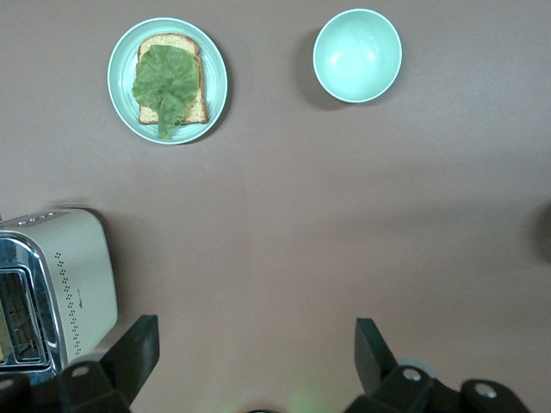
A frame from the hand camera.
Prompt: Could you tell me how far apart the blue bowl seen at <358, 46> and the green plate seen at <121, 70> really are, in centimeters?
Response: 39.6

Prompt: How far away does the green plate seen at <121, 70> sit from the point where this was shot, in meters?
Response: 0.556

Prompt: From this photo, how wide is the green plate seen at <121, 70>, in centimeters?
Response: 20.0

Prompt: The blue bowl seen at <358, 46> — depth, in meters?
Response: 0.543

